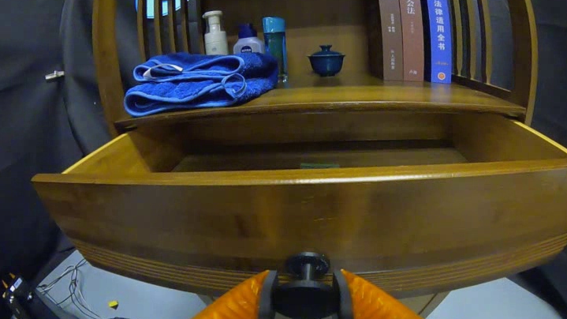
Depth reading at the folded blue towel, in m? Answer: about 0.276 m
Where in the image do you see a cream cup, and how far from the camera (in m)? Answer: not in view
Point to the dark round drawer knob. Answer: [306, 269]
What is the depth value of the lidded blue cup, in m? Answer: about 0.432 m
